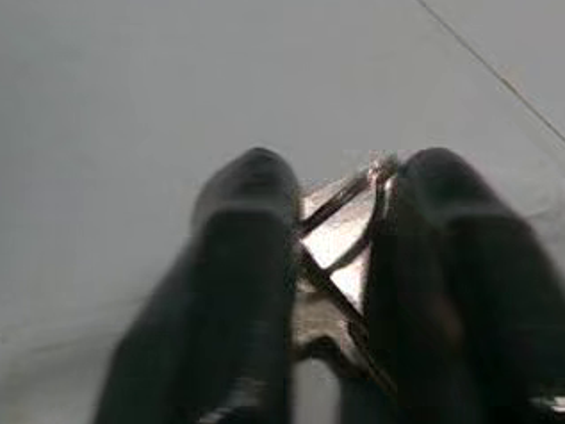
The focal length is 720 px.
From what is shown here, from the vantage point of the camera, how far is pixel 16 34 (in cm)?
14.3

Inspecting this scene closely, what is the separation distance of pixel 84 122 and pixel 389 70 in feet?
0.195

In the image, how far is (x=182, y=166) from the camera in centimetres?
11.9

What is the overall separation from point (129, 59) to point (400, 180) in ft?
0.210

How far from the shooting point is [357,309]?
4.09 inches

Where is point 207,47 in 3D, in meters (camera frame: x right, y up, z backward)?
(-0.015, 0.033, -0.144)

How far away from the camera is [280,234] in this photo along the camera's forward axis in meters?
0.079

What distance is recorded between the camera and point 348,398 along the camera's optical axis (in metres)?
0.096

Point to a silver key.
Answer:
(330, 239)

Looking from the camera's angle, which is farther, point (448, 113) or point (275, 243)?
point (448, 113)

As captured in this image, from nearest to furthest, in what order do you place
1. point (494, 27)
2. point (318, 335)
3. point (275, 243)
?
1. point (275, 243)
2. point (318, 335)
3. point (494, 27)

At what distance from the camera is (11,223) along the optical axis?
0.111 m

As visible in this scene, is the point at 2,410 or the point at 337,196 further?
the point at 337,196

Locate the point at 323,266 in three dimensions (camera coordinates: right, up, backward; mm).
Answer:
(6, -8, -110)

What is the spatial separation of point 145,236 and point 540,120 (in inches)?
3.00

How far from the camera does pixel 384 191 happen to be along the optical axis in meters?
0.123

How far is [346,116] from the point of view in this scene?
0.427 ft

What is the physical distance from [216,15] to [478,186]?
0.081 m
